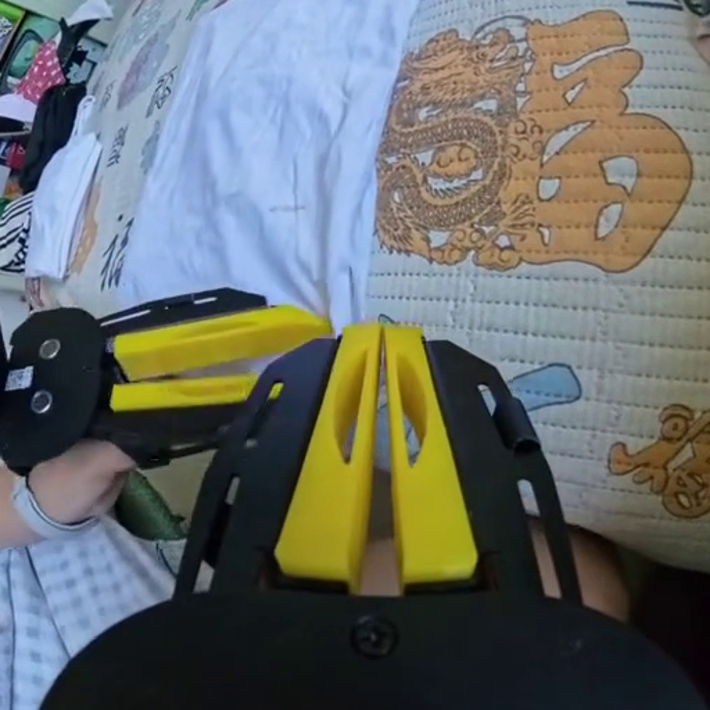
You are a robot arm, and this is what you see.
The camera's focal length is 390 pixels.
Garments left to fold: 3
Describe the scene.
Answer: Two black grippers with yellow fingers are held over a bed-like surface with a quilted cover printed with orange dragon and character designs. A white garment or cloth is spread out on the cover, and more clothes are piled at the upper left. A person's hand with a light wristband is visible by the left gripper.
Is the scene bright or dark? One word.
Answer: Bright
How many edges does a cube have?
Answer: 12 edges
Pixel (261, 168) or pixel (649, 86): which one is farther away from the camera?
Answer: pixel (261, 168)
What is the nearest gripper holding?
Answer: It doesn't appear to be holding anything.
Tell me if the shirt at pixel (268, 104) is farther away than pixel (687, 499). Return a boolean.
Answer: true
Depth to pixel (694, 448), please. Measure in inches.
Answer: 5.2
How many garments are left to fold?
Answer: 3 garments
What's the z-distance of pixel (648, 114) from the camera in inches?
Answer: 5.4
